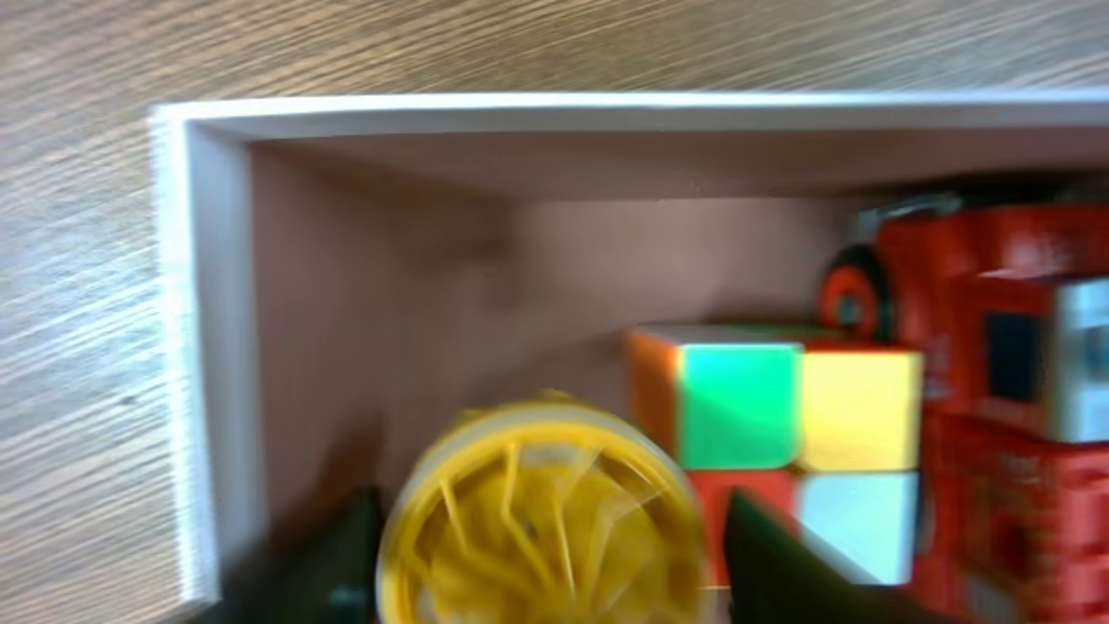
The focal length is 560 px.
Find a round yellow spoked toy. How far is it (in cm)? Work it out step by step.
Pixel: (544, 529)
Edges: (395, 507), (697, 507)
Size in pixels = 697 - 395 = 302 px
Real size ≈ 4.3 cm
Depth = focal length * real size / size in pixels = 560 * 4.3 / 302 = 8.0 cm
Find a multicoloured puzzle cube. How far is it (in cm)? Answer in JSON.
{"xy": [780, 408], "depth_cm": 10.6}
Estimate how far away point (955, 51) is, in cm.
15.8
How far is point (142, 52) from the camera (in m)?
0.15
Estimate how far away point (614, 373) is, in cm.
16.0
